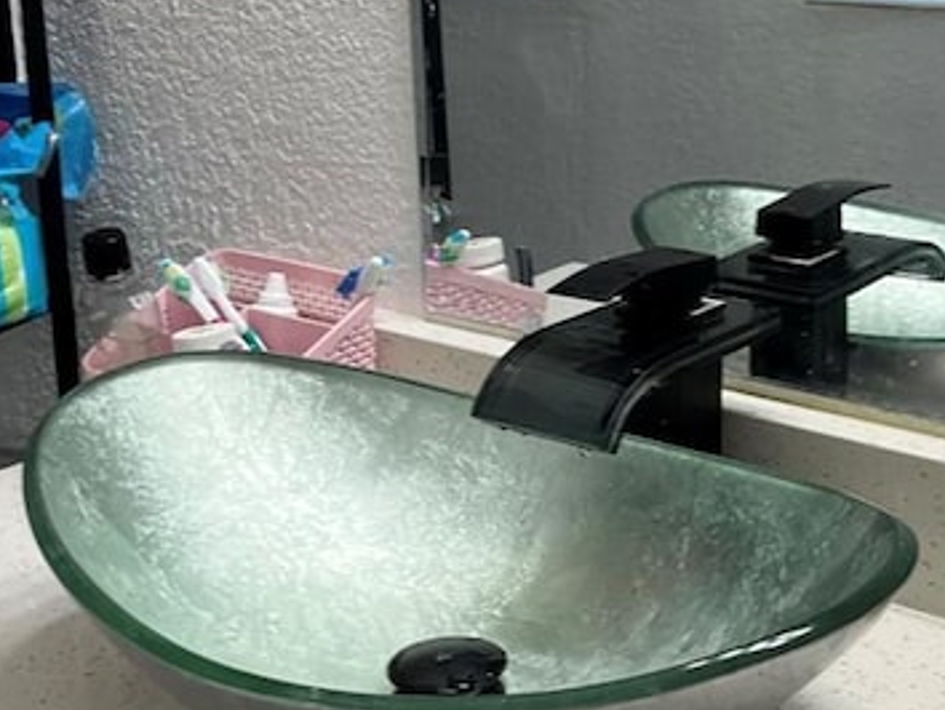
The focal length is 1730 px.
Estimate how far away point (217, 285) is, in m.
1.419
